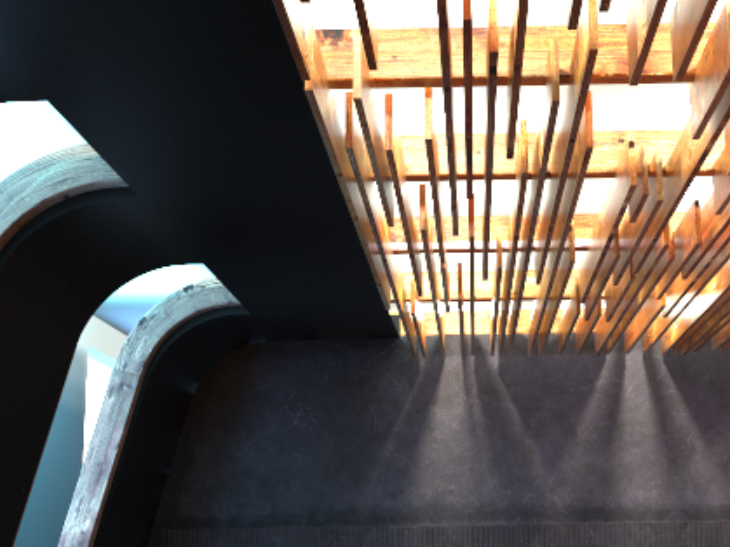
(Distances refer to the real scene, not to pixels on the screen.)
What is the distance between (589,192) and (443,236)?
2020 millimetres

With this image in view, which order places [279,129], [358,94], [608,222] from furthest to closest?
[608,222] → [279,129] → [358,94]

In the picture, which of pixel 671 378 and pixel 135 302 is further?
pixel 135 302

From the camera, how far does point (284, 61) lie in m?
4.71

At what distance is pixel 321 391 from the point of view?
444 inches

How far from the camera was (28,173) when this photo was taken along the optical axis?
6.53 m

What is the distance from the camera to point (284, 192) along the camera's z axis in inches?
254

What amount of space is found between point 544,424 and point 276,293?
2.92m

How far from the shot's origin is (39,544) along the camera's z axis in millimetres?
11785

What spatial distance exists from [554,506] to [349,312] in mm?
2357

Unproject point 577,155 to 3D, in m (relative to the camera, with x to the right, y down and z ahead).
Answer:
(0.80, -0.44, 5.68)

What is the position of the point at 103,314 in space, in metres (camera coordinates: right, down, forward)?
(-2.23, 0.34, 13.33)

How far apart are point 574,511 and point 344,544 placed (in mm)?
1647

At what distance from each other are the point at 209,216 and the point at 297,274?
1532 mm

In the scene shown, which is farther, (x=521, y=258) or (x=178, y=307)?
(x=178, y=307)

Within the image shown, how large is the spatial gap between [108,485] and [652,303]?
138 inches

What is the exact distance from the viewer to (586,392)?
11125mm

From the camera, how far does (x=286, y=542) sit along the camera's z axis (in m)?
11.1

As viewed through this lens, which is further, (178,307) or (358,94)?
(178,307)

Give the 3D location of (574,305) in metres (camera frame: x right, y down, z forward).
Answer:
(1.27, 0.19, 9.26)

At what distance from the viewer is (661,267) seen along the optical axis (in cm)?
772

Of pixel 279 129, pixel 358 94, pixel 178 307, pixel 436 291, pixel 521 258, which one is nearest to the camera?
pixel 358 94

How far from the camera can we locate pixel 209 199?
6.59 meters
